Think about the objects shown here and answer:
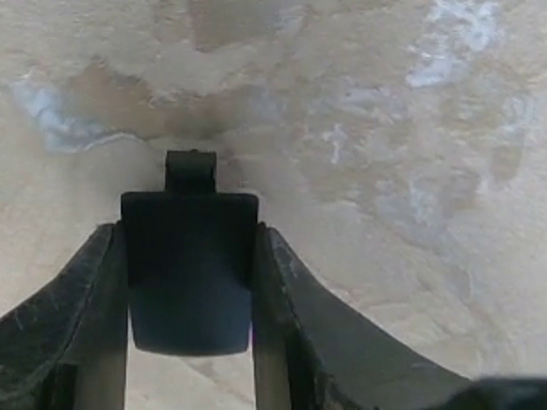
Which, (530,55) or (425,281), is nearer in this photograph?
(530,55)

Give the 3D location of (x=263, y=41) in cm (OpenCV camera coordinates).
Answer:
(-0.2, -3.2, 13.8)

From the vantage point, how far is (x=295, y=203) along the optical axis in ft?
0.539

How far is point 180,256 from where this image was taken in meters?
0.149

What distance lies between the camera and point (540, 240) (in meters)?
0.178

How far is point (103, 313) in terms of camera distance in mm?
95

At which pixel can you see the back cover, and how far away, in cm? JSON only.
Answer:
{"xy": [189, 288], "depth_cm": 15.3}

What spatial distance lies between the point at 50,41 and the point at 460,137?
89 mm

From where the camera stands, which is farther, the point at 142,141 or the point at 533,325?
the point at 533,325

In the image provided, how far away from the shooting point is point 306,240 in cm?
17.2

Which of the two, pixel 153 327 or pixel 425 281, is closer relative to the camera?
pixel 153 327

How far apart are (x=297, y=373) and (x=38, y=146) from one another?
9.6 cm

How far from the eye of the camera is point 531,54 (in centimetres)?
14.5

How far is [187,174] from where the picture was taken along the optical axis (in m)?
0.147

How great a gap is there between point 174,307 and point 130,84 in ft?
0.165

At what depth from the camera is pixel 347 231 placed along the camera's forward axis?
0.171 meters

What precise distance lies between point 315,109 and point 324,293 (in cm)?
5.4

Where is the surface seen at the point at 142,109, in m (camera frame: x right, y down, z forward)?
(-0.028, -0.020, 0.145)
